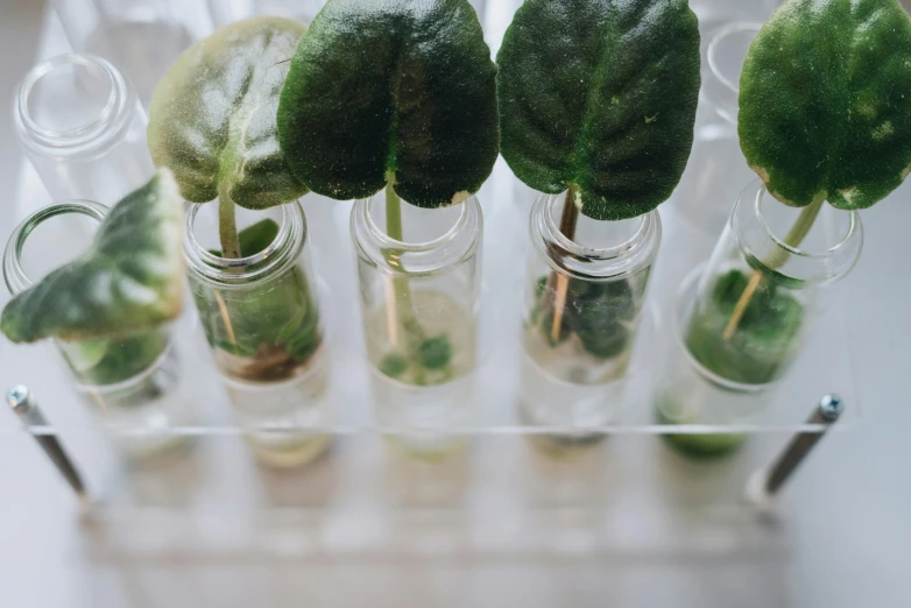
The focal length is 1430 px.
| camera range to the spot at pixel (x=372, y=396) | 32 cm |
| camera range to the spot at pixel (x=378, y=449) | 33 cm |
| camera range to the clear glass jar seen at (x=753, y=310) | 29 cm |
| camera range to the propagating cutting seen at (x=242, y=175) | 25 cm |
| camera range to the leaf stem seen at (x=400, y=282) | 28 cm |
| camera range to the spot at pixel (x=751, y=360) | 30 cm |
